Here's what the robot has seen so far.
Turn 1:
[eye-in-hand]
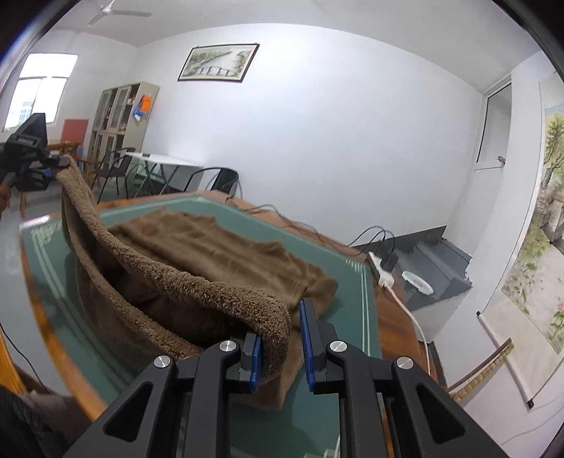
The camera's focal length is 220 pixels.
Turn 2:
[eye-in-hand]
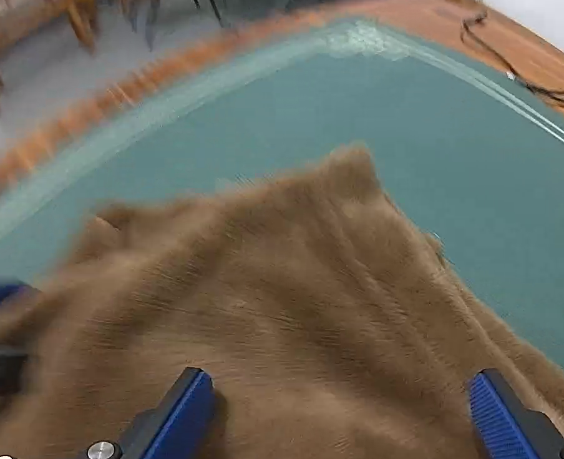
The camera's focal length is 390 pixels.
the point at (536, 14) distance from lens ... 123.0 cm
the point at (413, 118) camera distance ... 26.5 cm
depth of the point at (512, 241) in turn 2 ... 19.3 cm
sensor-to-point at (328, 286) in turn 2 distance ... 13.8 cm
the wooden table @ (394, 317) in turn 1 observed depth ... 49.1 cm
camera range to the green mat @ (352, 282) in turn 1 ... 60.1 cm
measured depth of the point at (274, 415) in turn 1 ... 19.3 cm
